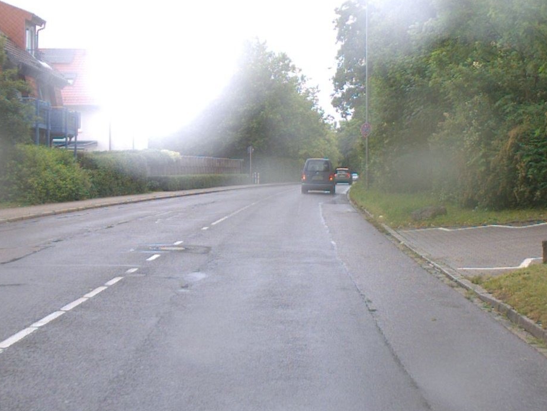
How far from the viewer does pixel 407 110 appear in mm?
36169

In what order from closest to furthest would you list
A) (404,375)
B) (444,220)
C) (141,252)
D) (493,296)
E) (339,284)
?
(404,375) < (493,296) < (339,284) < (141,252) < (444,220)

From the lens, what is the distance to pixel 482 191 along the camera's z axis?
23302 millimetres

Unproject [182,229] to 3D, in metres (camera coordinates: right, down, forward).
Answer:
(-2.06, 0.52, 21.74)

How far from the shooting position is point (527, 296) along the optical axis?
33.0 ft

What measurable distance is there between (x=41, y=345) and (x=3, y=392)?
1.57m

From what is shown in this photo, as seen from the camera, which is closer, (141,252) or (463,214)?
(141,252)

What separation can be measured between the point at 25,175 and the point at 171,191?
2098 centimetres

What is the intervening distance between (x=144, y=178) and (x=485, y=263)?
37076 millimetres

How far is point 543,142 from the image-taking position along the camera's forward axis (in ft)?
69.2

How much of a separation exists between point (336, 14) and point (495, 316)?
6335 cm

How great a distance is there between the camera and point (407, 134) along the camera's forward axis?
32348 millimetres

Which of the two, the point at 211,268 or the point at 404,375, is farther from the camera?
the point at 211,268

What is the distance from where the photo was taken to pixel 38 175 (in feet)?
117

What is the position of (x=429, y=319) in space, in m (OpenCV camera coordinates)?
(1.56, 1.09, 9.60)

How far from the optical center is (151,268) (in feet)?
45.3

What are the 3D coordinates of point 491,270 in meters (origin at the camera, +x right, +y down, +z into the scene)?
(3.15, 0.89, 13.77)

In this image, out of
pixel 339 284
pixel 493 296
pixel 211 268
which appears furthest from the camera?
pixel 211 268

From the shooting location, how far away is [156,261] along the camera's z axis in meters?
14.8

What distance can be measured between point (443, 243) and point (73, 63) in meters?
57.0

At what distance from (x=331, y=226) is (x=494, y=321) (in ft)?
46.8

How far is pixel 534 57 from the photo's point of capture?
24.1m

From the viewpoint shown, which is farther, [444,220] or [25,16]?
[25,16]
